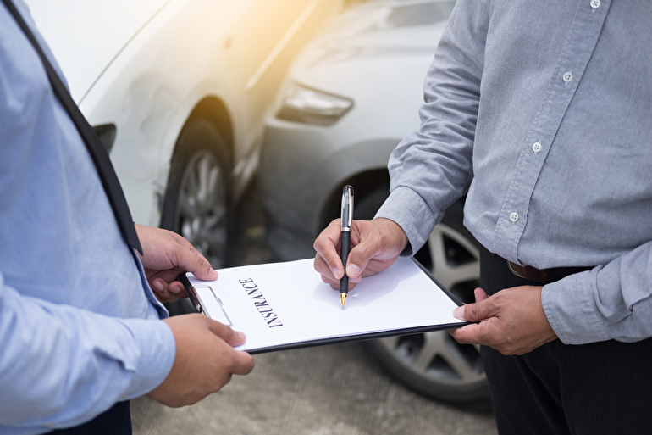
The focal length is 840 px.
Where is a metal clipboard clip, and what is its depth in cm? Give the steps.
Position in the image: (205, 303)
Endpoints: (179, 276), (232, 325)
Apparent size = sqrt((232 - 179)^2 + (325 - 276)^2) = 72 px
True size ≈ 7.7 cm
Distance from the camera = focal length * true size / apparent size = 840 * 7.7 / 72 = 89.8 cm
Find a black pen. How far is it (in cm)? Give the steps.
Position in the image: (345, 240)
Endpoints: (343, 309), (347, 185)
Apparent size = sqrt((347 - 343)^2 + (309 - 185)^2) = 124 px
True size ≈ 14.5 cm
Distance from the camera = focal length * true size / apparent size = 840 * 14.5 / 124 = 98.2 cm
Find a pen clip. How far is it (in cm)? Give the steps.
Position in the image: (347, 208)
Endpoints: (346, 231), (347, 184)
Apparent size = sqrt((347 - 346)^2 + (231 - 184)^2) = 47 px
True size ≈ 5.5 cm
Distance from the camera = focal length * true size / apparent size = 840 * 5.5 / 47 = 98.3 cm
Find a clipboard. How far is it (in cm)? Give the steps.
Position in the image: (317, 305)
Endpoints: (190, 300), (459, 305)
Apparent size = sqrt((459 - 190)^2 + (305 - 300)^2) = 269 px
True size ≈ 29.6 cm
Distance from the camera = focal length * true size / apparent size = 840 * 29.6 / 269 = 92.4 cm
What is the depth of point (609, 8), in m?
0.843
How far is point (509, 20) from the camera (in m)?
0.910
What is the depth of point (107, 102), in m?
1.270
